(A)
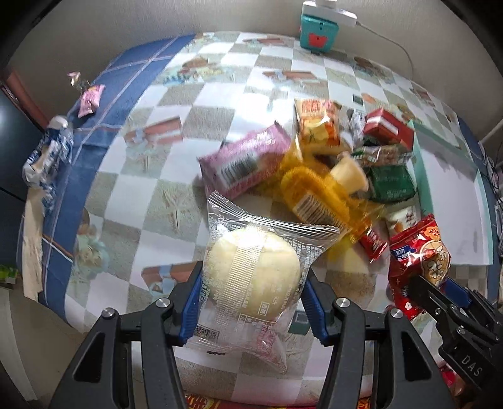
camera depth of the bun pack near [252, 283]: 88 millimeters.
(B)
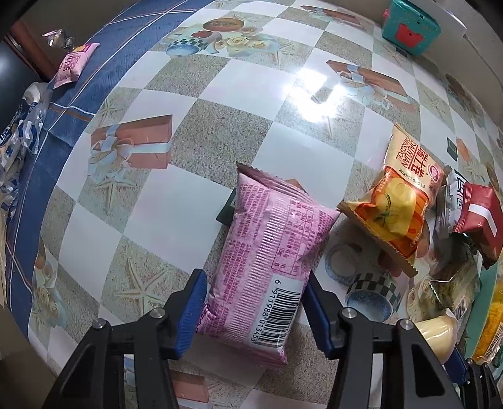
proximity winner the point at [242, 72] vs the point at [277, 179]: The point at [277, 179].
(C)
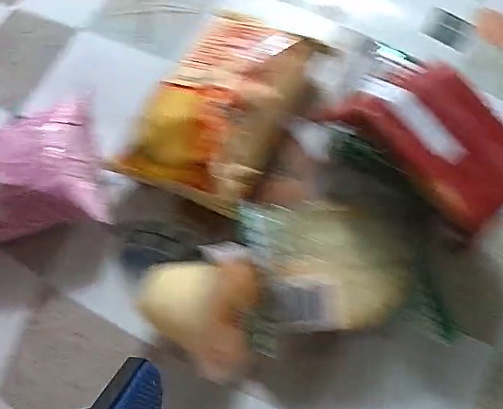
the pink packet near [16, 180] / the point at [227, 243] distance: 95 millimeters.
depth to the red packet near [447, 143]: 150 millimeters.
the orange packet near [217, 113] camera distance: 173 millimeters.
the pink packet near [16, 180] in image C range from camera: 173 millimeters.
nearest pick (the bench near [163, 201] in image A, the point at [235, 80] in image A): The bench near [163, 201] in image A.
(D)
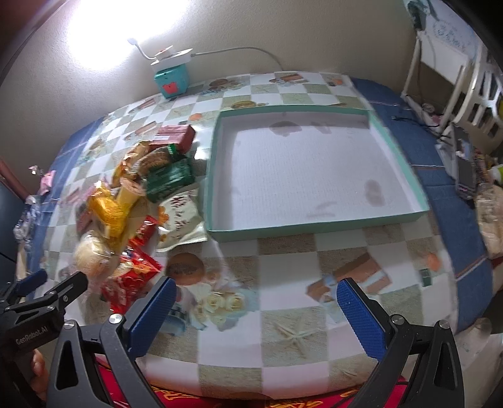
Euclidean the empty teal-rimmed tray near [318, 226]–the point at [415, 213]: 141 millimeters.
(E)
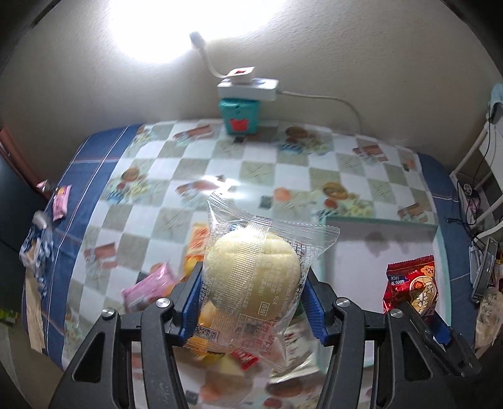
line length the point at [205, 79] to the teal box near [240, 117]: 136 millimeters.
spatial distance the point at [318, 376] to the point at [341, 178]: 352 millimeters.
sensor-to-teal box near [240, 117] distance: 361 millimeters.
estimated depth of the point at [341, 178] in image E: 350 millimeters.
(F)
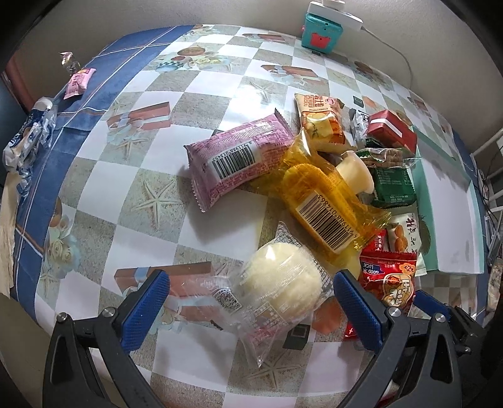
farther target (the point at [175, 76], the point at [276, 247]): The point at [175, 76].
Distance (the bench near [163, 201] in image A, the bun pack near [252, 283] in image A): 153 millimeters.
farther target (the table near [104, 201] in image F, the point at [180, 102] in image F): The point at [180, 102] in image F.
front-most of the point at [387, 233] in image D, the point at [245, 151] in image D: The point at [387, 233] in image D.
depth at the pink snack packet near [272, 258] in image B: 88 millimeters.
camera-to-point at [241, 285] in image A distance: 88 millimeters.
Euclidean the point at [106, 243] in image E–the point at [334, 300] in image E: 379 millimeters.
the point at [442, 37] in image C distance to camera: 223 millimeters.
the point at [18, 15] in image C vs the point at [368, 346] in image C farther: The point at [18, 15] in image C.
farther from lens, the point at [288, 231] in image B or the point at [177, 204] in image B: The point at [177, 204] in image B.
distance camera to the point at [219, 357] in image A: 150 millimeters.
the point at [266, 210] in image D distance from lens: 235 millimeters.
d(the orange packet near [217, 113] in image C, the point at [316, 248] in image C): 64 millimeters.
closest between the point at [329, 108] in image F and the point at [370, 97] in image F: The point at [329, 108] in image F.
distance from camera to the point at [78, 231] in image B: 129 millimeters.
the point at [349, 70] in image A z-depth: 277 millimeters.
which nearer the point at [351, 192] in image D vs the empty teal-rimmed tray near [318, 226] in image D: The empty teal-rimmed tray near [318, 226] in image D.
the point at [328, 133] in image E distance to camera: 409 millimeters.
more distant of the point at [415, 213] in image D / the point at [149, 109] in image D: The point at [149, 109] in image D.
